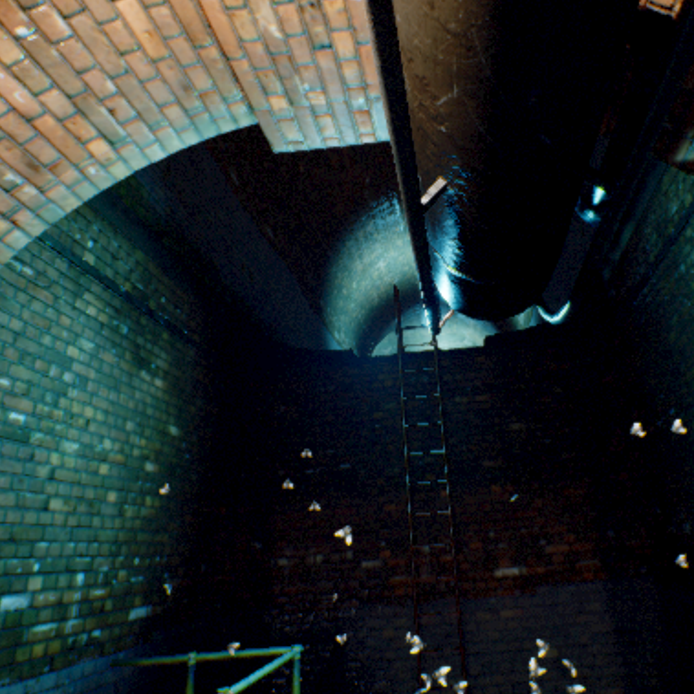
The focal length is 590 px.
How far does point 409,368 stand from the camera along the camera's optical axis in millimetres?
7163

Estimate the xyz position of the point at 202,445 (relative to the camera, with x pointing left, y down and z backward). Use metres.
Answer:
(1.45, 1.00, -6.52)

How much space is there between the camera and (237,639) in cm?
650

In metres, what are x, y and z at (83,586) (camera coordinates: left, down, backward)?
(1.76, 1.62, -4.52)

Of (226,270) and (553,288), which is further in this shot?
(553,288)

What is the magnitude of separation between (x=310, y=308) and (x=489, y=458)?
19.3ft

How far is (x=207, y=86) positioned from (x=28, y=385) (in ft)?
7.89

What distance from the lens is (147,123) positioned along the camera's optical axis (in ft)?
9.13

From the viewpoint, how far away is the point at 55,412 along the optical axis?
4.32m

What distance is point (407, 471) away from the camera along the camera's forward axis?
653 centimetres

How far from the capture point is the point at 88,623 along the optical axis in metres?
4.56

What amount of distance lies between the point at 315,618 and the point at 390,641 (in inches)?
32.5

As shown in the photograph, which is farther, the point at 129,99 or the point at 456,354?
the point at 456,354

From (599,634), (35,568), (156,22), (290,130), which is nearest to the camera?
(156,22)

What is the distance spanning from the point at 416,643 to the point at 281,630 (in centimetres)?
549

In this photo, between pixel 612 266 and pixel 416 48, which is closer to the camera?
pixel 416 48

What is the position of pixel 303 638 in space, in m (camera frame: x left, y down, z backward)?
(0.39, 2.99, -6.54)

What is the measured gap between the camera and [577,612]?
603 cm

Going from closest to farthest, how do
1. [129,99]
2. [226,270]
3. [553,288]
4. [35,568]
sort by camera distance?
1. [129,99]
2. [35,568]
3. [226,270]
4. [553,288]

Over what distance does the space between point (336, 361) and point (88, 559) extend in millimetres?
3501

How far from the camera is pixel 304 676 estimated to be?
6.43 meters

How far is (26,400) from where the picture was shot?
406 cm

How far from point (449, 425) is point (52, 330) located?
13.9ft
